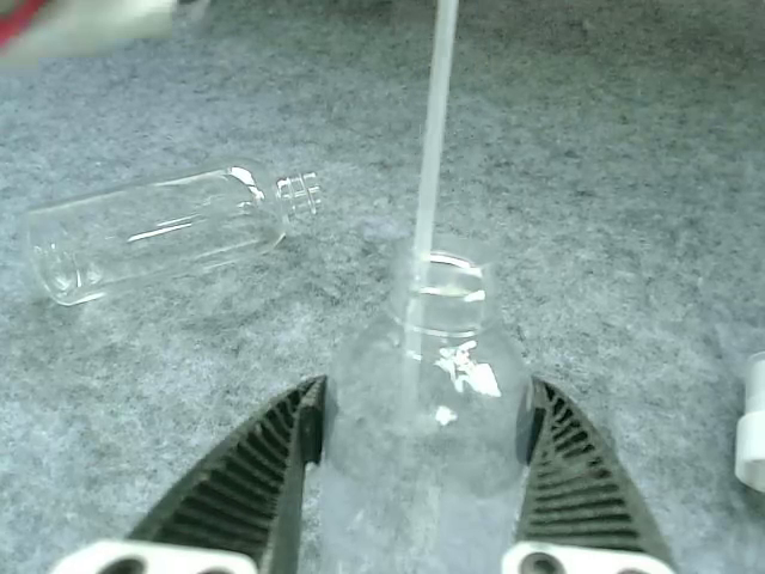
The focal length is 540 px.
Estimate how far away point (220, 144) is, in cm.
28.3
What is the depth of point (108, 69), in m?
0.34
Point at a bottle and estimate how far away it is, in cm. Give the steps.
Location: (97, 245)
Endpoints: (31, 262), (320, 190)
Span in the image = sqrt((320 - 31)**2 + (262 - 190)**2) = 298 px
Physical span ~ 13.2 cm
Distance = focal length * physical span / span in the image = 540 * 13.2 / 298 = 23.9 cm
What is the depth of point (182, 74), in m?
0.33
